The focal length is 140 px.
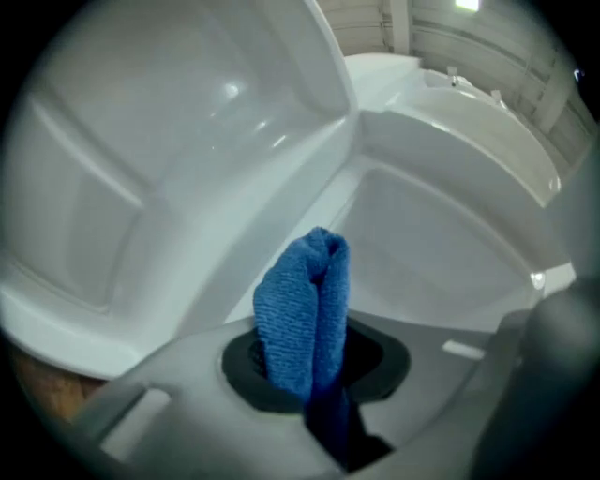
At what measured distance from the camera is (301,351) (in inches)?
2.36

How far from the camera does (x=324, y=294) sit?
0.246 ft

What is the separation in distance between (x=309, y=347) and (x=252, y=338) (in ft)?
0.095

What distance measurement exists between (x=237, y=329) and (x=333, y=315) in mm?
51

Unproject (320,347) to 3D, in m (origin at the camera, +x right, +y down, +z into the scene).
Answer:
(0.009, 0.056, 0.063)

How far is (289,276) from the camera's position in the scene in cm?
7.3

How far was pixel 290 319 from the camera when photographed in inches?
2.54

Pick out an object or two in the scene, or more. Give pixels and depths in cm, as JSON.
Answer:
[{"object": "folded blue cloth", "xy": [305, 314], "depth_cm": 6.7}]

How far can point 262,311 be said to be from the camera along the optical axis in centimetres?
6.4

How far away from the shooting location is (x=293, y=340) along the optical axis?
61 millimetres

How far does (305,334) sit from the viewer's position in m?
0.064

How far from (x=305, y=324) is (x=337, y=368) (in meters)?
0.029

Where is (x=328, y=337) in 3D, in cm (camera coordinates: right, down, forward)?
(1.3, 5.1, 6.4)

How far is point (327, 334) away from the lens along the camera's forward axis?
0.065 m
